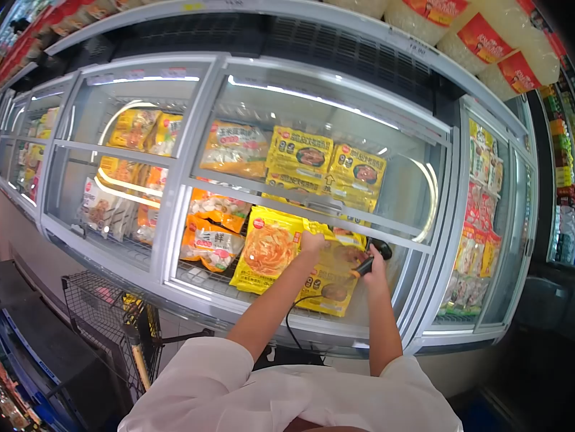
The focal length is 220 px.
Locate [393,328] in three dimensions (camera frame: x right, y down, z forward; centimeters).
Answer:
(25.8, 26.8, 43.5)

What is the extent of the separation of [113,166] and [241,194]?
2.546ft

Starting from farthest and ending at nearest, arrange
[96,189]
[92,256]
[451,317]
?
[96,189]
[451,317]
[92,256]

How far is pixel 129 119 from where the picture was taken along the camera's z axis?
2.552ft

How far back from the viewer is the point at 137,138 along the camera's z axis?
794 mm

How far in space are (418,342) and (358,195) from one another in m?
0.569

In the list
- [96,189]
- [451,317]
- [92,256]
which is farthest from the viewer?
[96,189]

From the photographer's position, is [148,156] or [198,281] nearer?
[148,156]

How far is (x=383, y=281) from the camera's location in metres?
0.505

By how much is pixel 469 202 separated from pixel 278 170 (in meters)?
1.042

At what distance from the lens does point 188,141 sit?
1.591 ft

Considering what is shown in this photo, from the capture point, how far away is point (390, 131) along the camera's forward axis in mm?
709

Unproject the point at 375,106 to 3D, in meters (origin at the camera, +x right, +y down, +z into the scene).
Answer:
(0.248, -0.300, 0.518)

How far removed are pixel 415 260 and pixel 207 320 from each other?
0.665 m

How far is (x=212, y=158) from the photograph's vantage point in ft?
2.778

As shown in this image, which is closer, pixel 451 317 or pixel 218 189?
pixel 218 189

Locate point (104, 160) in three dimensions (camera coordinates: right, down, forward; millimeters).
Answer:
(-872, -268, 762)

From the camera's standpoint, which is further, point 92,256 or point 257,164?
point 257,164

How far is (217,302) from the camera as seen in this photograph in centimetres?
51.1

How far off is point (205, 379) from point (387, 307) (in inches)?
16.90

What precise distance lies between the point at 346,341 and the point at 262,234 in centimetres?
47.9

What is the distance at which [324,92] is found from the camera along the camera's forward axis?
524 millimetres

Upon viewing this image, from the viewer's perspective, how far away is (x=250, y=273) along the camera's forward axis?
2.393 feet
